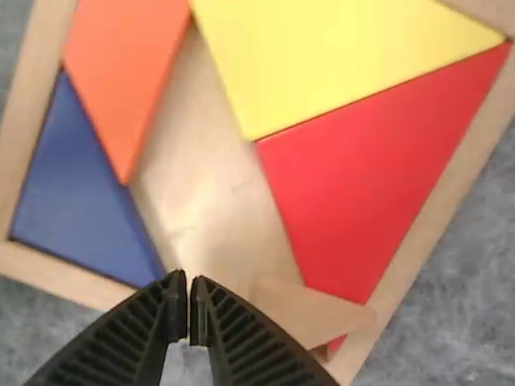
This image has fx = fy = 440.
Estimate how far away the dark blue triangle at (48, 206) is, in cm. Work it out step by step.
Physical span ≈ 3.3 cm
Edge pixels: (11, 226), (113, 173)
Span in the image = sqrt((113 - 11)^2 + (226 - 173)^2) = 115 px
Distance = focal length * physical span / span in the image = 440 * 3.3 / 115 = 12.6 cm
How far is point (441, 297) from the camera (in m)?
0.142
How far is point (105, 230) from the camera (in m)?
0.125
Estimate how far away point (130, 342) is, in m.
0.100
